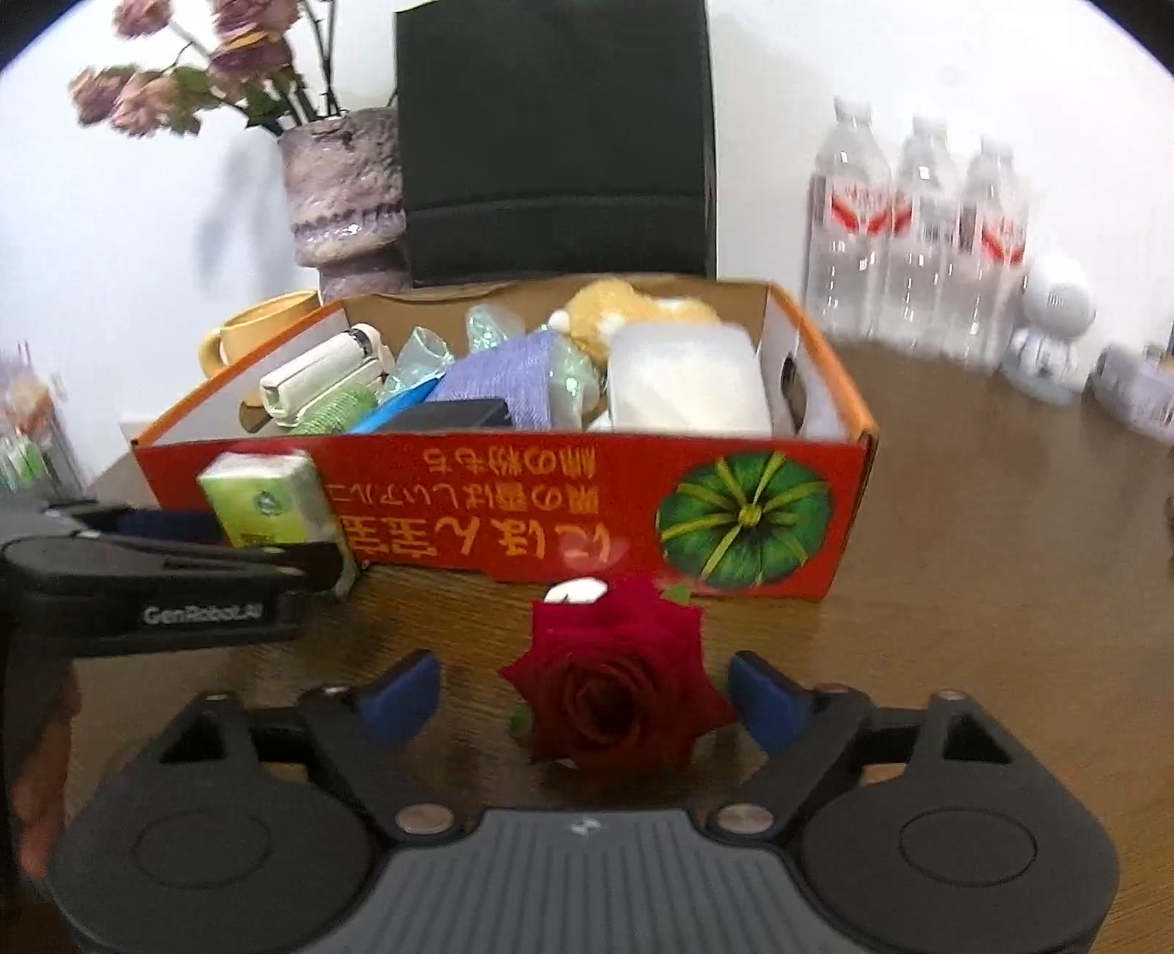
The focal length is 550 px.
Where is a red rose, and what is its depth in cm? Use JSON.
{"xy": [613, 680], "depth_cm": 12.8}
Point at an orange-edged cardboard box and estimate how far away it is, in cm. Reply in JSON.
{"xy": [727, 514], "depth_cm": 17.5}
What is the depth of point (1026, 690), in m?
0.151
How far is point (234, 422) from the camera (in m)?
0.275
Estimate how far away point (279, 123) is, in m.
0.355
